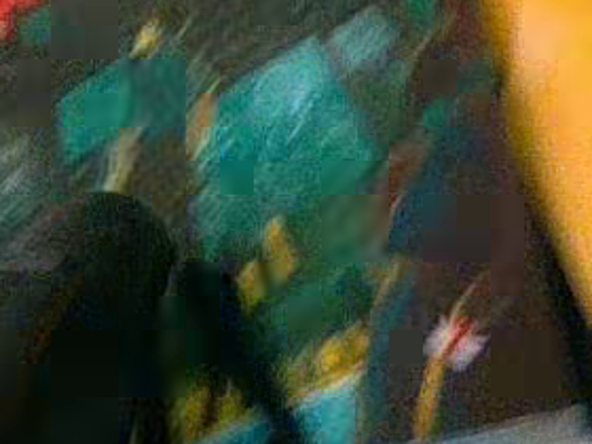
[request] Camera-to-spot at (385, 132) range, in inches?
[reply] 4.3 in
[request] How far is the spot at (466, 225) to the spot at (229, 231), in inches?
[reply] 1.2 in
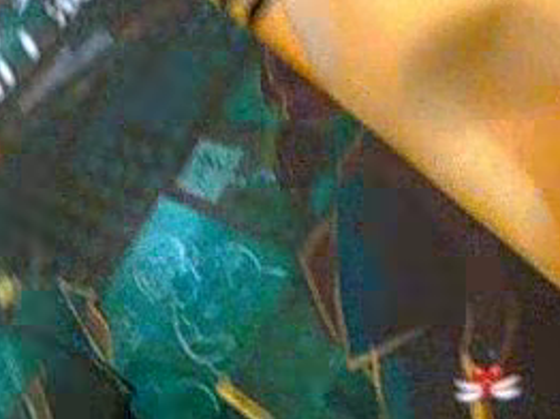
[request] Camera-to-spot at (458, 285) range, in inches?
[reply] 3.5 in
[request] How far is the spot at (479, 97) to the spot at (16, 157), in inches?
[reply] 3.0 in
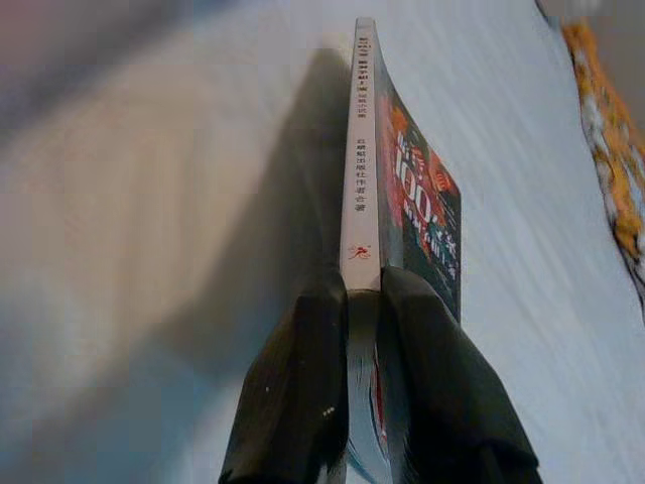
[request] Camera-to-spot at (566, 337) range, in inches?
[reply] 13.6 in
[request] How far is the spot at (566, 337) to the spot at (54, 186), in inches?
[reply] 14.8 in
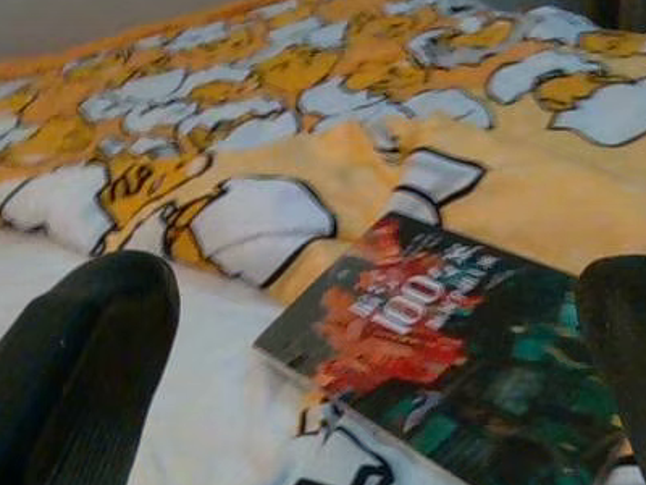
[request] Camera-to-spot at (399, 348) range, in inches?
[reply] 14.3 in
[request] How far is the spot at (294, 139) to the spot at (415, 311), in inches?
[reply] 10.9 in
